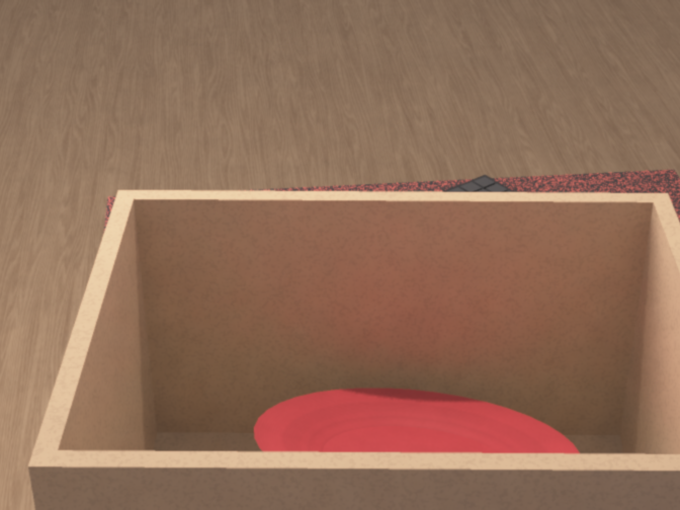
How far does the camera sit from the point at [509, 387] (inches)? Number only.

40.3

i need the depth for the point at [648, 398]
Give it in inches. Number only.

37.2

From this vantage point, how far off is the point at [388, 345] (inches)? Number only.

39.5

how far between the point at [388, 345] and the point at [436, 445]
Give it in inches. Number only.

4.5

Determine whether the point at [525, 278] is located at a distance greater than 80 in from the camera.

No

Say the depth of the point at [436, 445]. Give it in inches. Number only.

36.0

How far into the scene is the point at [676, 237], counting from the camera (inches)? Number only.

35.1

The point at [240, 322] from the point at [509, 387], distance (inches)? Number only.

8.6

